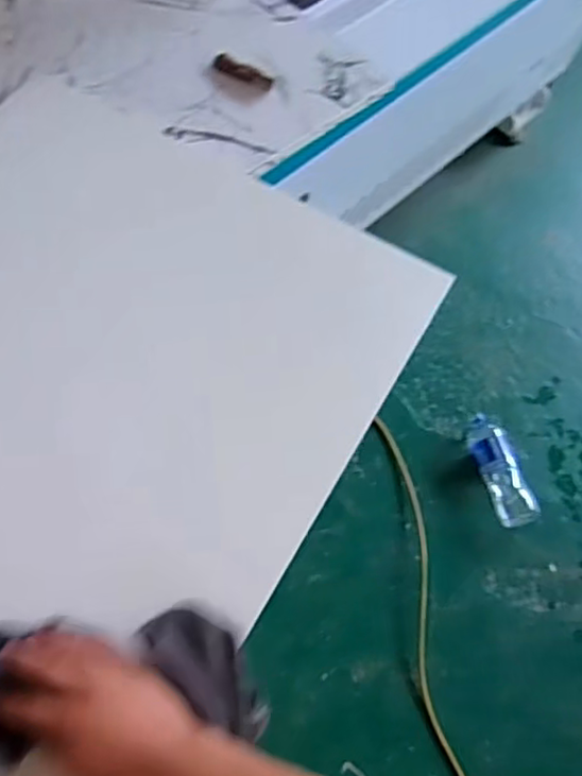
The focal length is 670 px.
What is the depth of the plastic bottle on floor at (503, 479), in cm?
163.9
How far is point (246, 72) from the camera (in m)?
0.91
